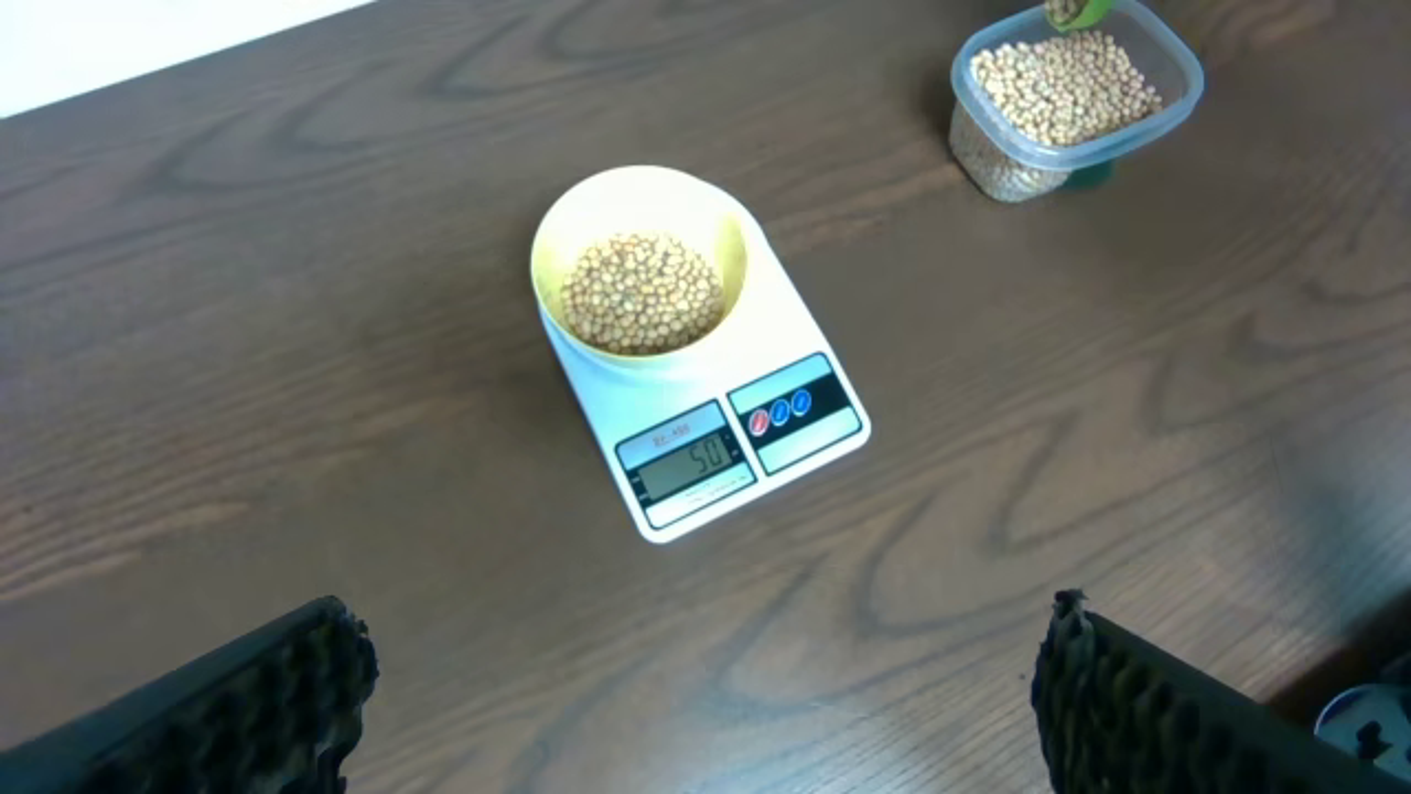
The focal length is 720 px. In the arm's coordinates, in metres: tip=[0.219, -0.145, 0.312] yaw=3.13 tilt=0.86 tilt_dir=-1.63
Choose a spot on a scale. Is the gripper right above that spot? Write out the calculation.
Scale: at (728, 415)
Spot straight below the gripper: (676, 686)
Offset right in the image ≈ 0.026 m
Offset up in the image ≈ 0.149 m
Image right, in the arm's axes = (cos(yaw), sin(yaw)) = (cos(3.13), sin(3.13)) = (-1.000, 0.012)
Image up, in the arm's axes = (-sin(yaw), cos(yaw)) = (-0.012, -1.000)
Move = offset right × image right + offset up × image up = 0.026 × (-1.000, 0.012) + 0.149 × (-0.012, -1.000) = (-0.028, -0.149) m
New position = tip + move = (0.219, -0.145) + (-0.028, -0.149) = (0.191, -0.294) m
Length of the move = √((-0.028)² + (-0.149)²) = 0.152 m
Lined up (within 0.02 m)? 0.152 ≥ 0.02, so no
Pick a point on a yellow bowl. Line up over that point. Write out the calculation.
Yellow bowl: at (633, 199)
Spot straight below the gripper: (676, 686)
Offset right in the image ≈ -0.033 m
Offset up in the image ≈ 0.261 m
Image right, in the arm's axes = (cos(yaw), sin(yaw)) = (cos(3.13), sin(3.13)) = (-1.000, 0.012)
Image up, in the arm's axes = (-sin(yaw), cos(yaw)) = (-0.012, -1.000)
Move = offset right × image right + offset up × image up = -0.033 × (-1.000, 0.012) + 0.261 × (-0.012, -1.000) = (0.030, -0.261) m
New position = tip + move = (0.219, -0.145) + (0.030, -0.261) = (0.249, -0.406) m
Length of the move = √(0.030² + (-0.261)²) = 0.263 m
Lined up before moving (within 0.02 m)? 0.263 ≥ 0.02, so no
